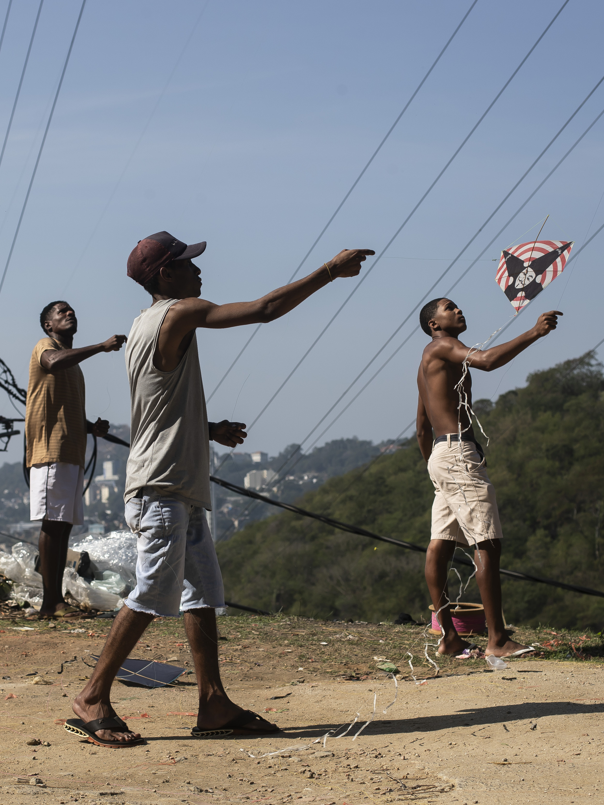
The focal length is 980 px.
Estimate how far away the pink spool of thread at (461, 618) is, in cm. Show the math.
Endpoints: (430, 619), (485, 619)
Physical span ≈ 34.5 cm
Span in pixels = 485 − 430 = 55 px
Distance = focal length × physical span / span in pixels = 980 × 34.5 / 55 = 614.7 cm
